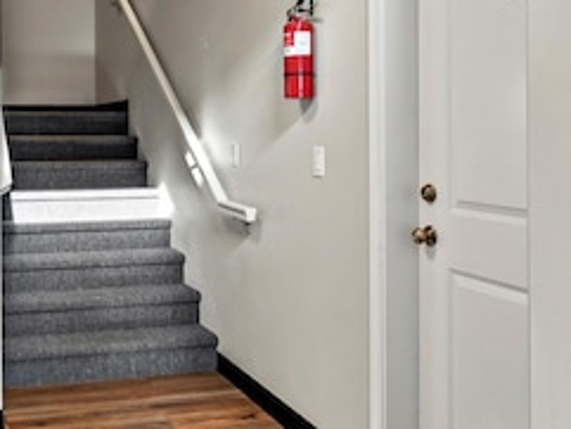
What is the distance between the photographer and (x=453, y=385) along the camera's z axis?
264 centimetres

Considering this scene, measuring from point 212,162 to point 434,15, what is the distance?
1728 mm

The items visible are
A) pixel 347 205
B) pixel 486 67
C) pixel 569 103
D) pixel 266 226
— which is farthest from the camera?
pixel 266 226

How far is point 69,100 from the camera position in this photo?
6115 mm

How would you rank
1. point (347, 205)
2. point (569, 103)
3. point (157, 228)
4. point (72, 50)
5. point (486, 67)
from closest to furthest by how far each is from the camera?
point (569, 103)
point (486, 67)
point (347, 205)
point (157, 228)
point (72, 50)

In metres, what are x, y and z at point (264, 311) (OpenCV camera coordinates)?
(-0.12, 0.44, 3.48)

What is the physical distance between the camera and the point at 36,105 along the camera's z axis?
5.89 meters

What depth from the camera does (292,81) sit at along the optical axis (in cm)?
293

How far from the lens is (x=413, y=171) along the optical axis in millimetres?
2672

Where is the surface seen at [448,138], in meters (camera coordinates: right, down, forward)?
(0.51, -0.26, 2.55)

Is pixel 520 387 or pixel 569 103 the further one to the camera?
pixel 520 387

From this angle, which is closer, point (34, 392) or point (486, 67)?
point (486, 67)

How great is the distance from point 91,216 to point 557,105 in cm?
348

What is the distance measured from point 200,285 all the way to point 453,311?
1.92 m

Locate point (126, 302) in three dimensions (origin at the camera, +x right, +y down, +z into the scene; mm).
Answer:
(-906, 501, 4066)

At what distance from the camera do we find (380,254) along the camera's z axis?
2.64 metres

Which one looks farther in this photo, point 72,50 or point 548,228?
point 72,50

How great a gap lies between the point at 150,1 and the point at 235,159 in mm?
1735

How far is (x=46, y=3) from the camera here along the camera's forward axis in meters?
5.93

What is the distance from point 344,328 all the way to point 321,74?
0.97 metres

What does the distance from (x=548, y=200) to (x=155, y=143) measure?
3650 millimetres

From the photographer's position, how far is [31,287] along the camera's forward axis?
3.94 m

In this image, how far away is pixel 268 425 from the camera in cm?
337
